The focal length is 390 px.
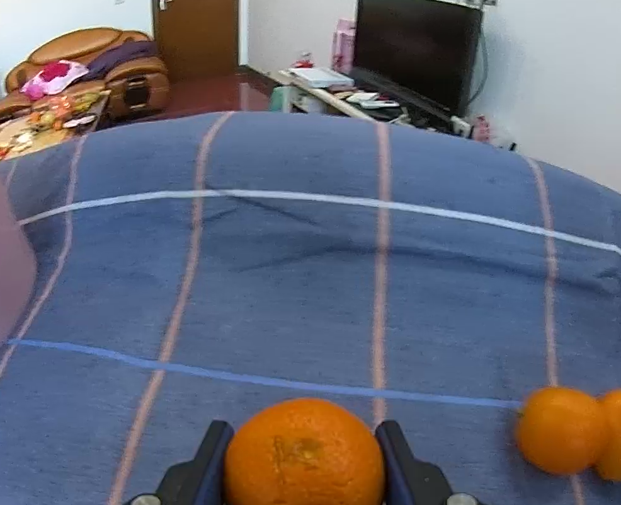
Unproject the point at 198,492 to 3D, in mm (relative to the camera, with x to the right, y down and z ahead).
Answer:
(-25, 52, 71)

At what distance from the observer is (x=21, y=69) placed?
2.391 m

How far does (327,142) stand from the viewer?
192 mm

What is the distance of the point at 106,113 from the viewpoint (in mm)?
1709

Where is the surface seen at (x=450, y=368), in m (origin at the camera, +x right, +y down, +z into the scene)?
(0.061, 0.048, 0.153)

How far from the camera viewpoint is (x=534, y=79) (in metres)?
1.090

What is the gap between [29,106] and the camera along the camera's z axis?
2140 mm

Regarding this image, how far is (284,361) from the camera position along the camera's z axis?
5.95 inches

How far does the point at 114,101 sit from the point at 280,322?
295.7 cm

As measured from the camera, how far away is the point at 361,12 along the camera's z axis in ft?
5.265

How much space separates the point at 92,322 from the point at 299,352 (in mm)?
100

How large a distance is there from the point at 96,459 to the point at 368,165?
174 millimetres

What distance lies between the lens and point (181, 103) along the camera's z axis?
295.7 centimetres

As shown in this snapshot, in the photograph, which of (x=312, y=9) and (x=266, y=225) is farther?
(x=312, y=9)

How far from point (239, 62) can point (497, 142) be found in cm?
330.5

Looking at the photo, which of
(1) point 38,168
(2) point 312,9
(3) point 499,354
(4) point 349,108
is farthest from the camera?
(2) point 312,9

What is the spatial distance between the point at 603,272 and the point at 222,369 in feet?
0.667

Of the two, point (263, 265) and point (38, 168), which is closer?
point (263, 265)

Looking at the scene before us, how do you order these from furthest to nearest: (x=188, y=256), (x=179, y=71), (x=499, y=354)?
(x=179, y=71), (x=188, y=256), (x=499, y=354)

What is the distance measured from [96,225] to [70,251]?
0.023m

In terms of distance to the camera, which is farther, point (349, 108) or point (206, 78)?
point (206, 78)

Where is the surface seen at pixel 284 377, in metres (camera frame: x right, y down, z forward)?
(-0.010, 0.049, 0.146)

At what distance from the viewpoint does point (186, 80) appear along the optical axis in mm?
3569
